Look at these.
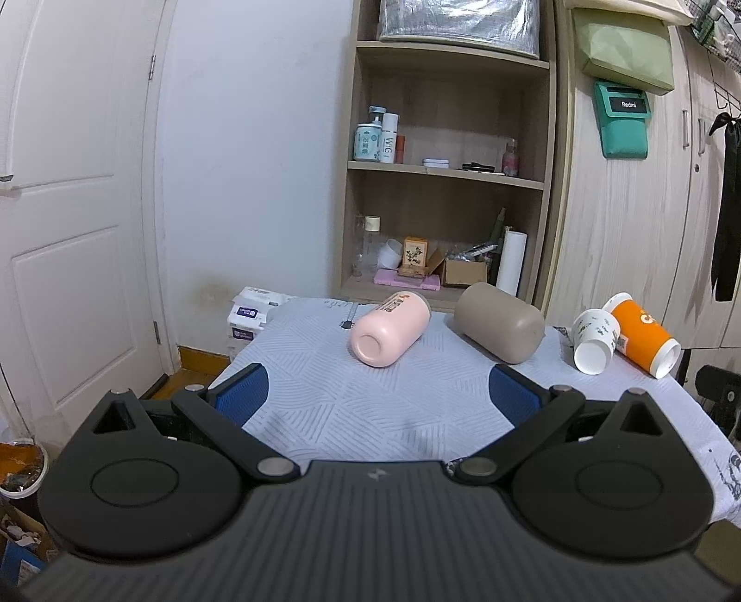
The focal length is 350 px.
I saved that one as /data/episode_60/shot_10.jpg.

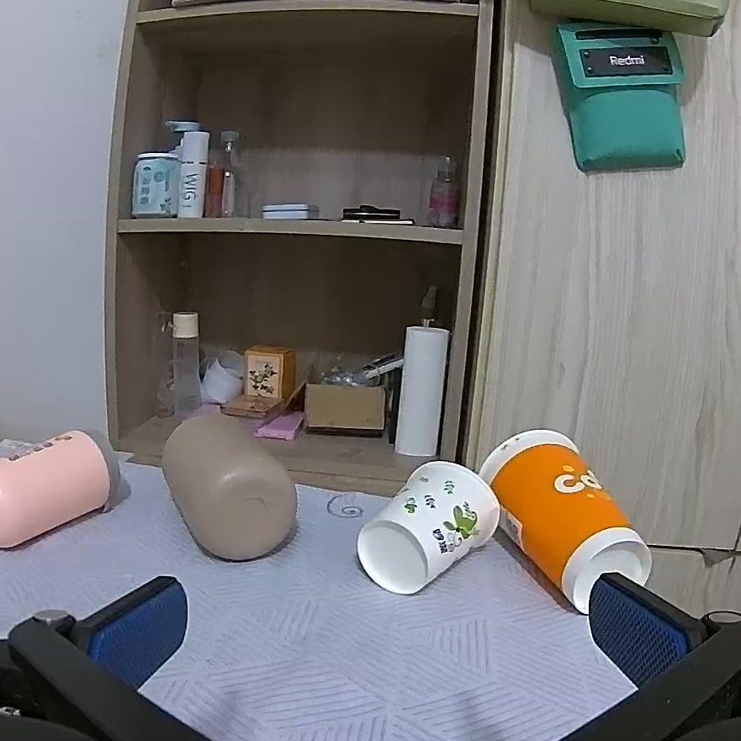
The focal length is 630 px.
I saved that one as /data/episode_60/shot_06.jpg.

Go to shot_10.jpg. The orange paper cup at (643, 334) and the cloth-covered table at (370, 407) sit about 398 millimeters from each other.
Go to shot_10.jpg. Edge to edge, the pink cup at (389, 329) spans 59 millimeters.
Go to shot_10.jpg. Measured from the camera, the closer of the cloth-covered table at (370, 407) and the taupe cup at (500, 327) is the cloth-covered table.
